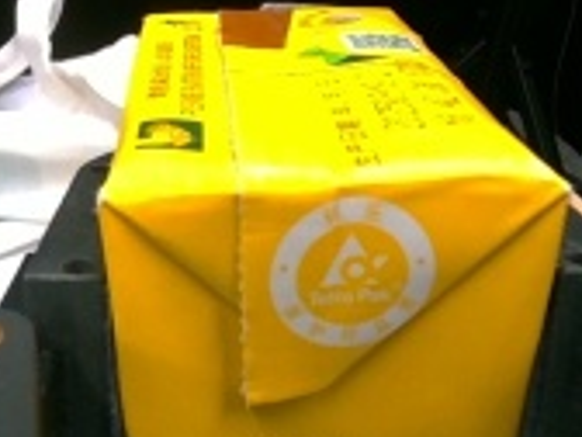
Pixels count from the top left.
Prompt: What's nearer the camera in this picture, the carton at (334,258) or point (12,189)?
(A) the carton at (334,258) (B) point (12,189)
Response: A

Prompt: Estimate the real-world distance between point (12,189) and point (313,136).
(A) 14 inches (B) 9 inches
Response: A

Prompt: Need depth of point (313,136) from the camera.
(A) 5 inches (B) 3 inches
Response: B

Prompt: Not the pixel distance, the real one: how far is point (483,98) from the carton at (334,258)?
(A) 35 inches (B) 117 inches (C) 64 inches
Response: C

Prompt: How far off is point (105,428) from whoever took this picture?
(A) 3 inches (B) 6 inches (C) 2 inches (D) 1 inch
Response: A

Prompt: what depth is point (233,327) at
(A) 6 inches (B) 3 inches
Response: B

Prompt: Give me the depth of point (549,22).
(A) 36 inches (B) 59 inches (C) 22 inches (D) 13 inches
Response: B

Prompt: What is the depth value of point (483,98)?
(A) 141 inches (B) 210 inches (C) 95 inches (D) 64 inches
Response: D

